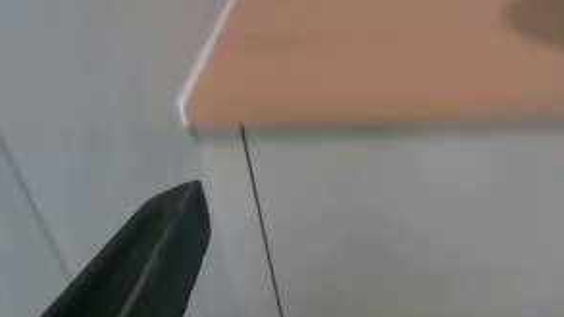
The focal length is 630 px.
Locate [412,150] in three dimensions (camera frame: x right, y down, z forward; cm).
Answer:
(9.3, -0.5, 44.2)

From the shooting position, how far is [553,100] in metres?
0.397

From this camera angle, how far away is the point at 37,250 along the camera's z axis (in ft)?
0.891

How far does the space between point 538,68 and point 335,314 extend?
0.274 m

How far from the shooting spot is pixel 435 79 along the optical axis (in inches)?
16.80

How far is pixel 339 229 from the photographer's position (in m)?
0.492

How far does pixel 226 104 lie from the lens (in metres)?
0.423

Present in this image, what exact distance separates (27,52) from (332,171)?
0.762ft

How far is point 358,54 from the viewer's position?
1.536 feet

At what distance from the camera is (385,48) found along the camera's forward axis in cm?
47.2

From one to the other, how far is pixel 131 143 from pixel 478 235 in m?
0.277

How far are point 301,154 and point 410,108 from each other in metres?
0.086

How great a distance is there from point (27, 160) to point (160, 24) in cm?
16.3

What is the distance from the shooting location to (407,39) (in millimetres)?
486

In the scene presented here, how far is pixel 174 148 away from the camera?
41.7 cm

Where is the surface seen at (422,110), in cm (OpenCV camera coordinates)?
(9.3, -3.1, 40.9)

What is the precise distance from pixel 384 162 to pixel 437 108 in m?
0.062

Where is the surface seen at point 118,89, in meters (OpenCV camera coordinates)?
(-0.081, -0.034, 0.348)
